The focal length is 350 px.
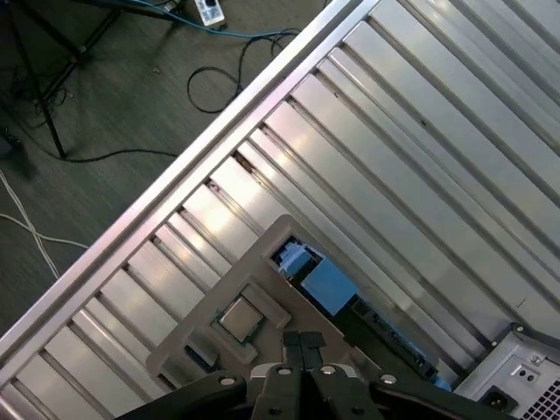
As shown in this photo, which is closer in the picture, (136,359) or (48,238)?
(136,359)

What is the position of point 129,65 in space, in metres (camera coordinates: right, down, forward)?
(-0.514, -0.517, 1.197)

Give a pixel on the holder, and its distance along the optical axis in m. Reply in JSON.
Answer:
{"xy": [262, 253], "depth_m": 0.341}

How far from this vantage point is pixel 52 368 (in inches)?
13.70

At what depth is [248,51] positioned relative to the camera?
121.6 centimetres

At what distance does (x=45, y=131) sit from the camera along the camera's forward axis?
1184 mm

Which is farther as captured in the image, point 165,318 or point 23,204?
point 23,204

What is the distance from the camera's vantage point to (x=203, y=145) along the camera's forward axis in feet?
1.17

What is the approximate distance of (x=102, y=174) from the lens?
118.8 cm

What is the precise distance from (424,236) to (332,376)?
0.28 meters

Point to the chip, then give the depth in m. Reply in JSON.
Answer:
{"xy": [238, 318], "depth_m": 0.334}

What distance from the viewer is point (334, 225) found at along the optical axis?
0.36 meters

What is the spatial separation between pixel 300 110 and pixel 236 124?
0.07 m

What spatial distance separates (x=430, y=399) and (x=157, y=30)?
1.38 meters

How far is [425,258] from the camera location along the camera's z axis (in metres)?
0.36

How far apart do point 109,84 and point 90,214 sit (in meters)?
0.46

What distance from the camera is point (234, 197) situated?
355mm

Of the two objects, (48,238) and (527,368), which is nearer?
(527,368)

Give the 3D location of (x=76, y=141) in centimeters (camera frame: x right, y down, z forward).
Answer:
(-69.4, -25.1, 118.7)
